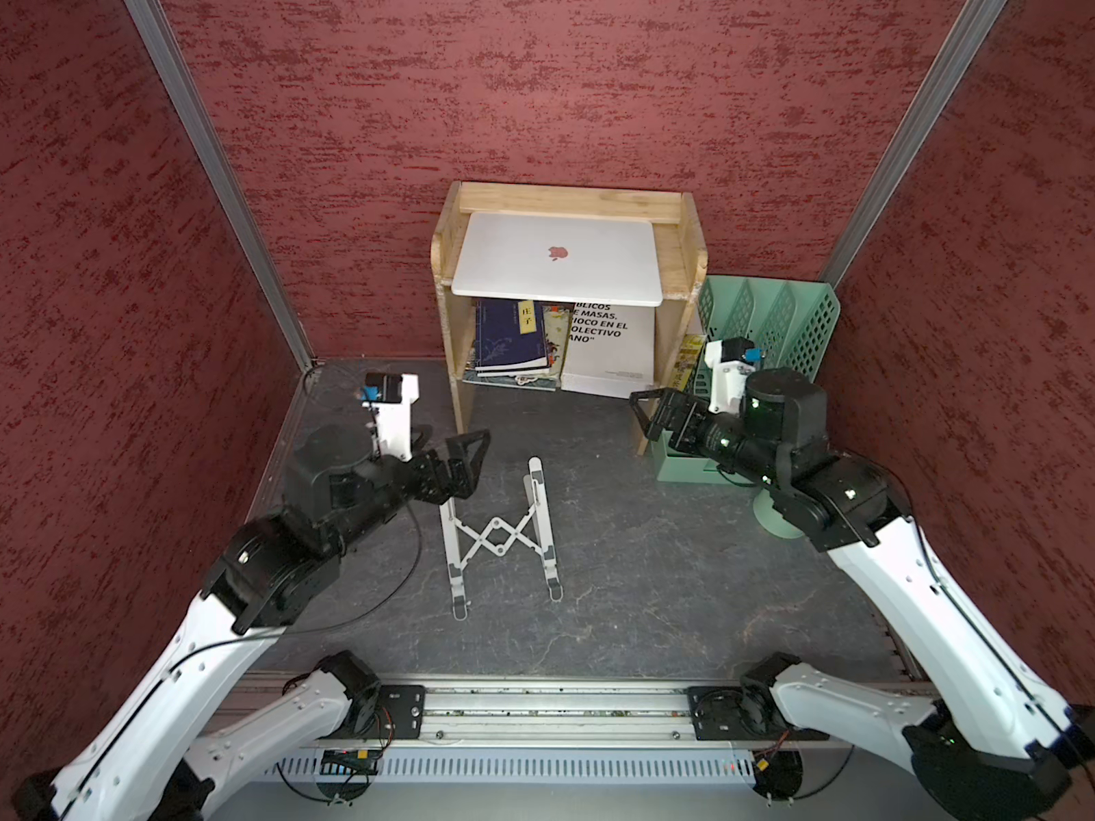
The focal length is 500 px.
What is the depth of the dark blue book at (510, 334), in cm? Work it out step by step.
True size: about 13.9 cm
Edge pixels: (474, 334), (547, 334)
Apparent size = 547 - 474 = 73 px
Distance from the camera = focal length * true size / apparent size = 500 * 13.9 / 73 = 95.2 cm
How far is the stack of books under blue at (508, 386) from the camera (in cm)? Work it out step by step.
True size: about 17.2 cm
Edge pixels: (462, 380), (555, 393)
Apparent size = sqrt((555 - 462)^2 + (393 - 380)^2) = 94 px
Distance from the camera = focal length * true size / apparent size = 500 * 17.2 / 94 = 91.5 cm
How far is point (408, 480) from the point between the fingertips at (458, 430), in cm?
11.6
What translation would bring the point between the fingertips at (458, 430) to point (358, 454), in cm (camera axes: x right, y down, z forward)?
-6.0, 1.1, -19.5
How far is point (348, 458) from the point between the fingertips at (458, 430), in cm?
21.0
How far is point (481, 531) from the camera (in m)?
0.875
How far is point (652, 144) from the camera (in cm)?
86.3
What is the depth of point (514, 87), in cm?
79.4
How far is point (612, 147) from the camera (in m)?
0.869
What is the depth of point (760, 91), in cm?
80.1
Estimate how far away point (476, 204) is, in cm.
83.8
